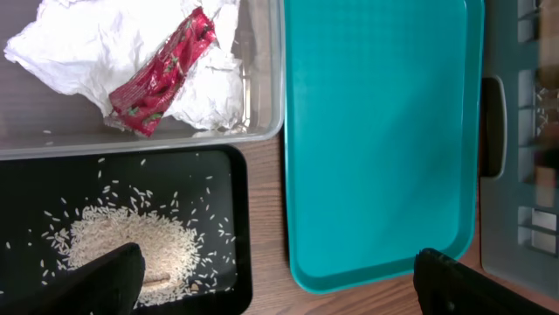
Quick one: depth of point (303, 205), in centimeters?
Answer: 35.7 cm.
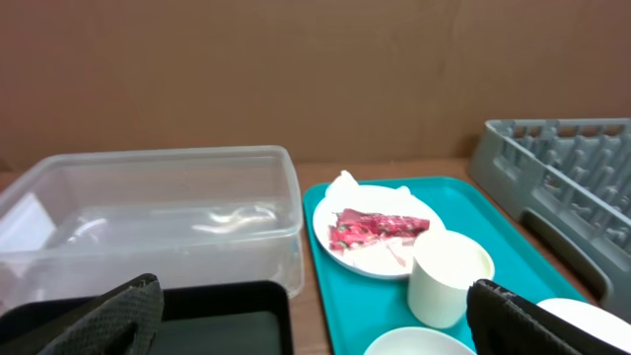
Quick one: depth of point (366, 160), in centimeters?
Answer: 66.1 cm.
